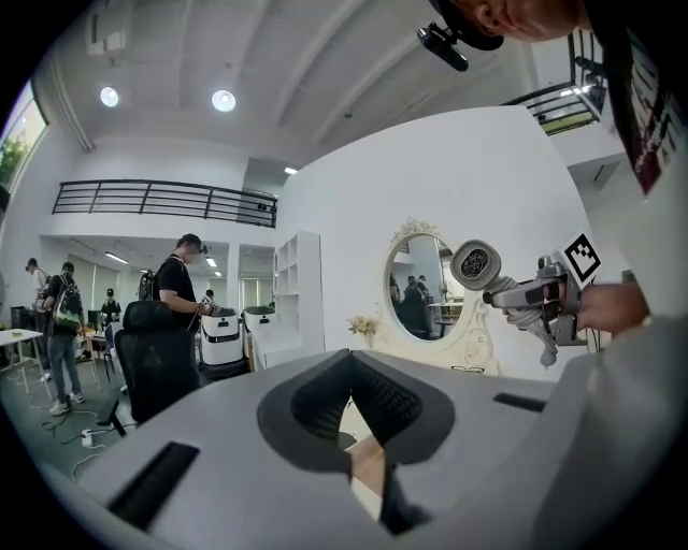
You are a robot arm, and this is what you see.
How much deeper does the spot at (232, 327) sit in the image than the spot at (467, 181)? 146.7 cm.
Does this frame include the dryer? Yes.
